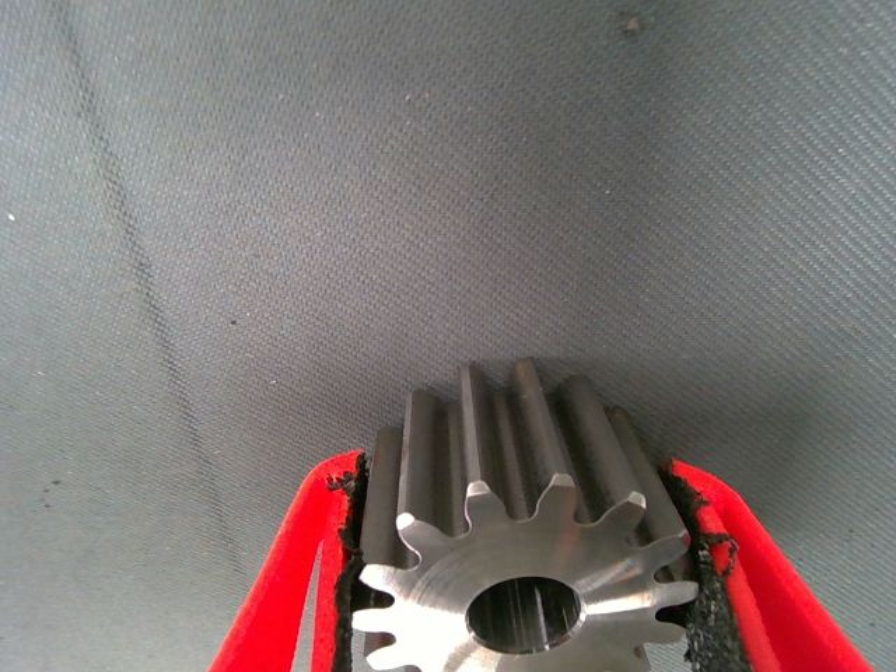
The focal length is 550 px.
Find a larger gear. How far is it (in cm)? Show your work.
Position in the image: (524, 535)
Edges: (364, 515), (678, 515)
Span in pixels = 678 - 364 = 314 px
True span ≈ 4.3 cm
Distance = focal length · true span / span in pixels = 550 · 4.3 / 314 = 7.5 cm
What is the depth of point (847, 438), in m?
0.097
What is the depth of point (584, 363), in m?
0.091
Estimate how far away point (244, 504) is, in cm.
11.0
